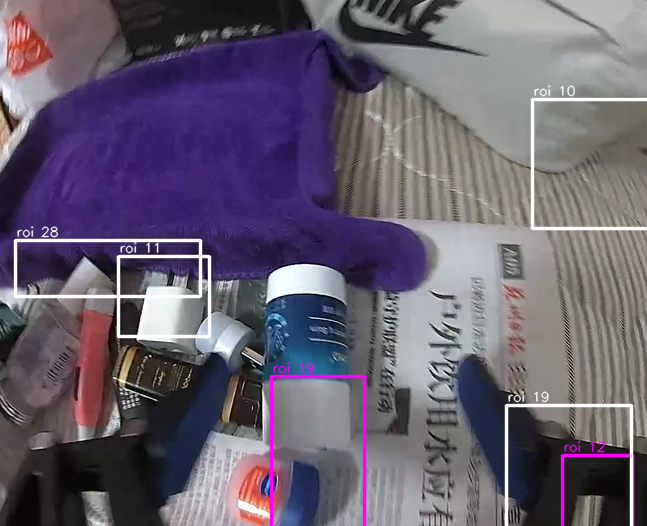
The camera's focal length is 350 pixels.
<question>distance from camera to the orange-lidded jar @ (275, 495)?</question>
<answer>4.5 in.</answer>
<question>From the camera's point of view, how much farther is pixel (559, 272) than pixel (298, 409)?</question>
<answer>1.9 in.</answer>
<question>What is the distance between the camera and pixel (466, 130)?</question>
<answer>9.1 in.</answer>
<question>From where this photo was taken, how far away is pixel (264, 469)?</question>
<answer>4.8 in.</answer>
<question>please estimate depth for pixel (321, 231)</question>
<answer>5.9 in.</answer>
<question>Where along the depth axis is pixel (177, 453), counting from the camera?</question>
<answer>2.7 in.</answer>
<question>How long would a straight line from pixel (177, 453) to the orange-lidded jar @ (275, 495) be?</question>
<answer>2.6 in.</answer>
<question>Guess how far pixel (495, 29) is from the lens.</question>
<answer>5.9 in.</answer>
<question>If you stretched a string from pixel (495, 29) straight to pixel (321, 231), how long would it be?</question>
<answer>6.2 in.</answer>
